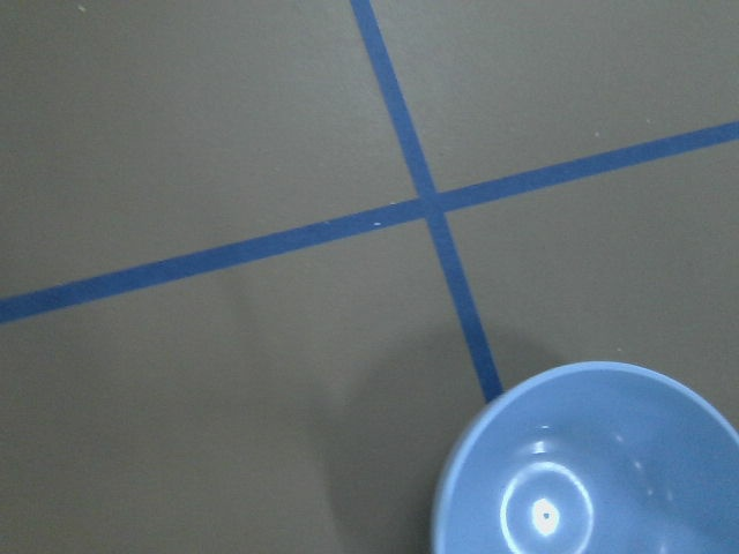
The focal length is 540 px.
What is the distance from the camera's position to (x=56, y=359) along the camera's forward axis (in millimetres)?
251

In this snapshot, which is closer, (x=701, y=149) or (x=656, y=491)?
(x=656, y=491)

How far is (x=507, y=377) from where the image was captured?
28.0cm

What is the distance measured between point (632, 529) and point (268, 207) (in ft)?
0.80

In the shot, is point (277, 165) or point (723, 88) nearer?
point (277, 165)

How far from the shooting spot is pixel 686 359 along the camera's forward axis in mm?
290

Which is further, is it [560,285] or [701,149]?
[701,149]

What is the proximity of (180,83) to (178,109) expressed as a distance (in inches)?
0.56

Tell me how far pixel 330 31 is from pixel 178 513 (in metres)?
0.26

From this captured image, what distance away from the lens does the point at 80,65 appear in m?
0.27

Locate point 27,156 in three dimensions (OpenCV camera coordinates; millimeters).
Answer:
(-169, -61, 264)

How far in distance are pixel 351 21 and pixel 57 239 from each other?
193mm

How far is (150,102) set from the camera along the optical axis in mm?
274

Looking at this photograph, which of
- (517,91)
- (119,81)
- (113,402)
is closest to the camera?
(113,402)

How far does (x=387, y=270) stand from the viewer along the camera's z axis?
0.28 meters

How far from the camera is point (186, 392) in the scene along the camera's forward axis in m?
0.25

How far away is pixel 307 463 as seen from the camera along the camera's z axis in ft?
0.85

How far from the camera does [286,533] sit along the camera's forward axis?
0.829 ft

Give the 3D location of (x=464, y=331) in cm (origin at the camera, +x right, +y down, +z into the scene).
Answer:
(4.9, 2.7, 27.7)

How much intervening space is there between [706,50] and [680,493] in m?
0.26

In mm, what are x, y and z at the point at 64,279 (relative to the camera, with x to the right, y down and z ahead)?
(-148, 0, 259)

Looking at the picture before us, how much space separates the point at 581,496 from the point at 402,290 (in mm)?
137

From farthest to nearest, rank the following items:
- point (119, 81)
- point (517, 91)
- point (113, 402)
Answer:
point (517, 91) → point (119, 81) → point (113, 402)
